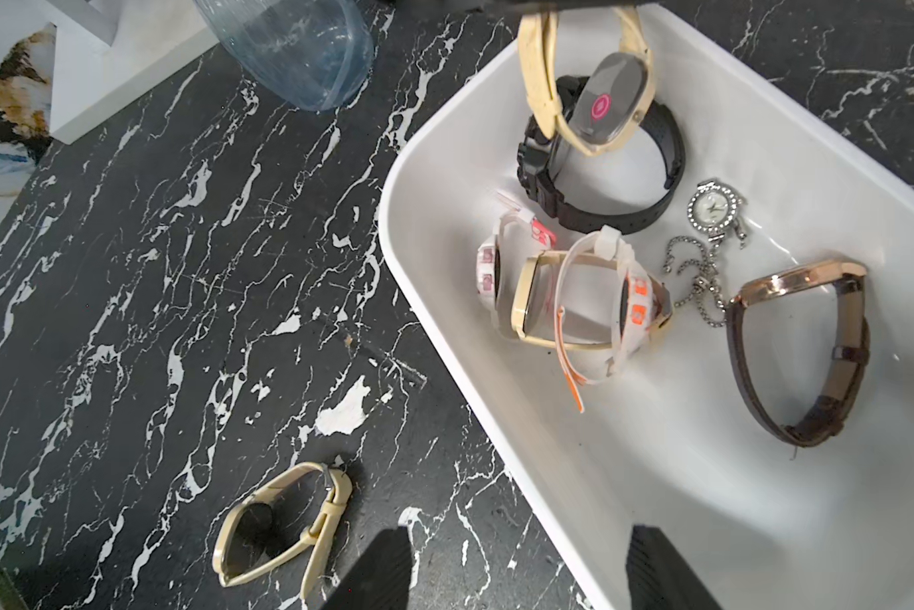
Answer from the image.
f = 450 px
I want to know the distance between the gripper fingertips and the white storage box seen at (427, 278). -> About 14.2 centimeters
I want to know the distance between the gripper fingertips and the black watch seen at (605, 181). -> About 20.1 centimeters
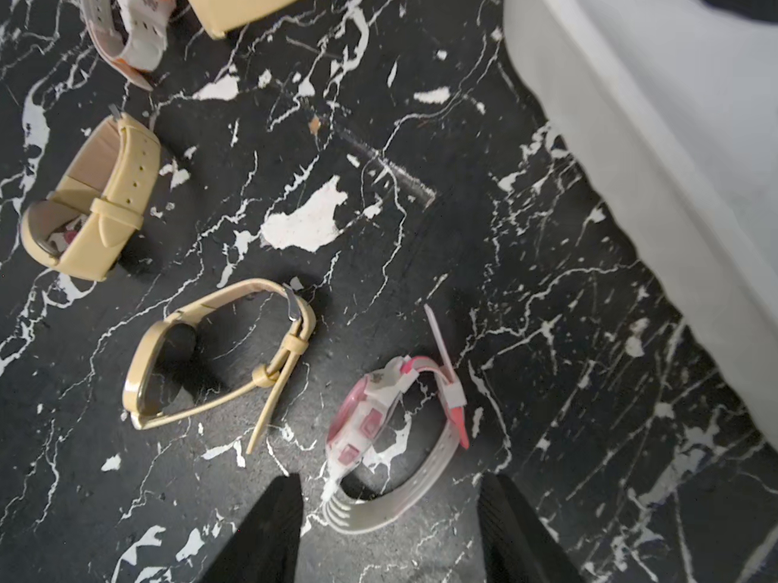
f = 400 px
I want to know the distance between the gripper fingertips and the pink-and-white watch seen at (380, 418). -> About 4.0 centimeters
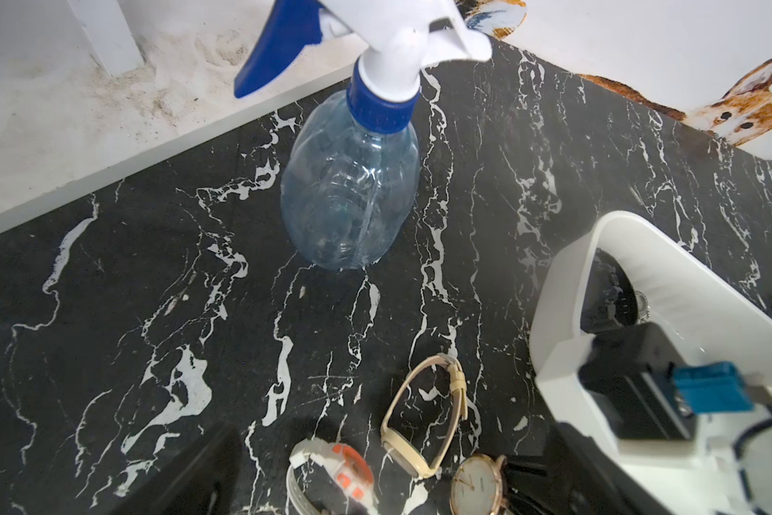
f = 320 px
I want to know the distance between the gripper fingertips and the blue plug. -> About 10.4 centimeters
